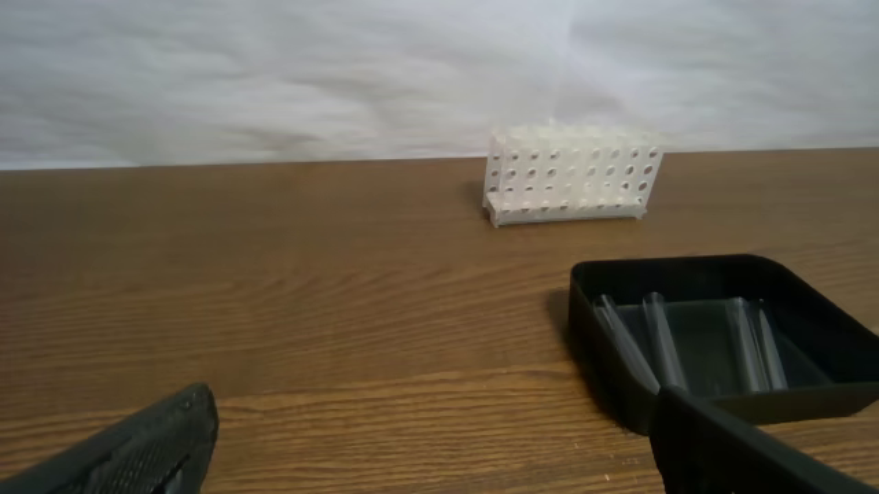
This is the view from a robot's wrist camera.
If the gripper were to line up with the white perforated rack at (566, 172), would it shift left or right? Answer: right
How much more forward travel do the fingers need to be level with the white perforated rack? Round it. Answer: roughly 38 cm
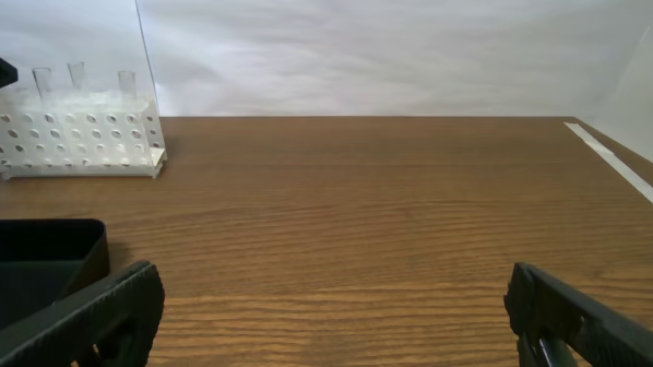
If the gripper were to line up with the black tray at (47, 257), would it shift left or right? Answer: left
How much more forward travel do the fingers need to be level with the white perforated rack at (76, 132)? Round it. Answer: roughly 28 cm
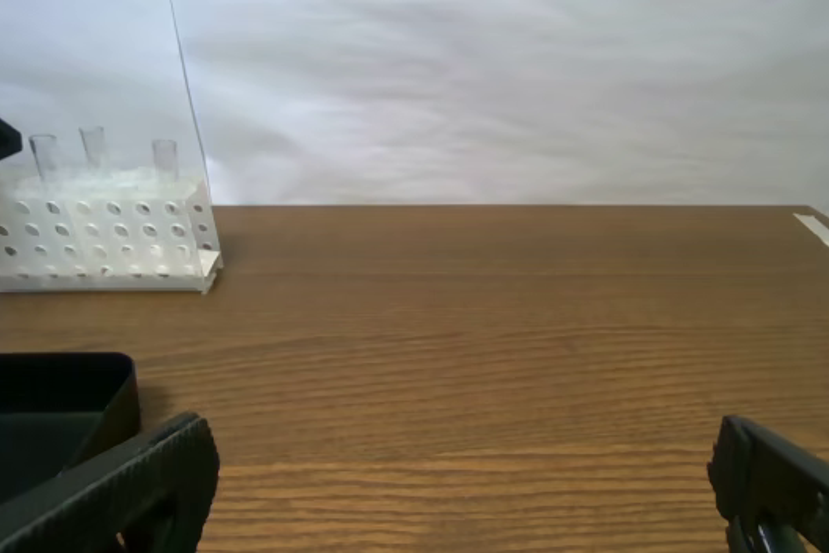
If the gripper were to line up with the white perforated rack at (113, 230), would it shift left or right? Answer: left
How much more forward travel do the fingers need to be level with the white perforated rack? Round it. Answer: roughly 28 cm
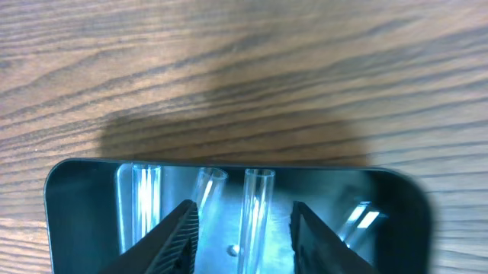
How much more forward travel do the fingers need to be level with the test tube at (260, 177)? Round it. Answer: roughly 5 cm
